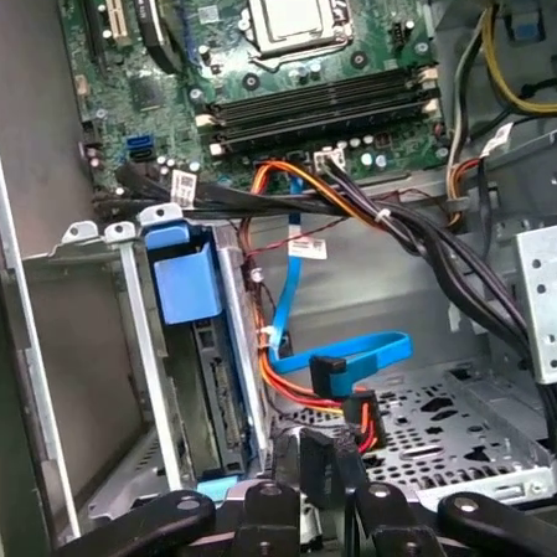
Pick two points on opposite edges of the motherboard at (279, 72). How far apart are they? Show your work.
True size ≈ 24.1 cm
Opposite edges: (73, 76), (435, 69)
Size in the image = √((435 − 73)² + (76 − 69)²) = 362 px
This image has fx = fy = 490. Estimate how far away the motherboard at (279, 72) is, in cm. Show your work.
Distance = focal length × true size / size in the image = 490 × 24.1 / 362 = 32.6 cm
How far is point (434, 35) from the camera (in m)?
0.341
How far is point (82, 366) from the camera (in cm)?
27.3
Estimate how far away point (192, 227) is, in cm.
20.0
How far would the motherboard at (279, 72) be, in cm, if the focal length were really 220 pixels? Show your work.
Distance = focal length × true size / size in the image = 220 × 24.1 / 362 = 14.6 cm
